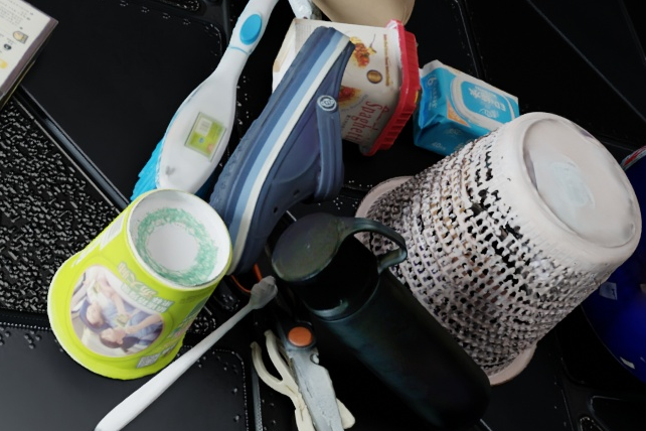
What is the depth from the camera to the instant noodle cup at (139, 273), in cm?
67.0
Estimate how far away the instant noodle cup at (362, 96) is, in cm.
91.9
